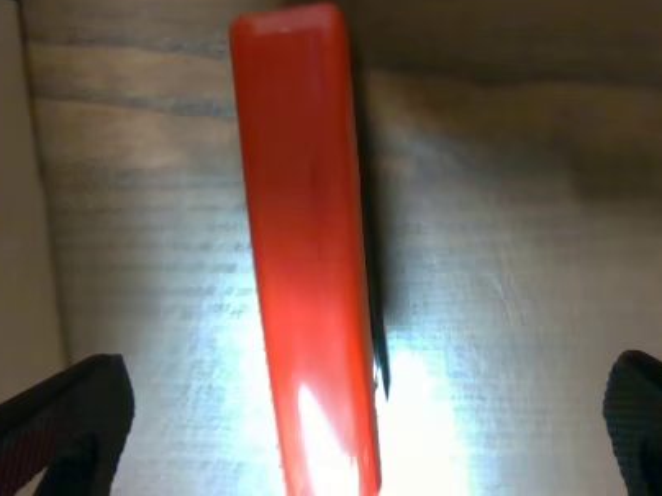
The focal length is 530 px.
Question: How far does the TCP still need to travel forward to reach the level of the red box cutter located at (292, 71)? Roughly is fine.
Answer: 3 cm

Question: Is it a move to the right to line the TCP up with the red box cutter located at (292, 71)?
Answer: no

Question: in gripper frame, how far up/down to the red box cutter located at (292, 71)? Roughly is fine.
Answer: 5 cm up

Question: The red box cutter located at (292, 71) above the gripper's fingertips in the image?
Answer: yes

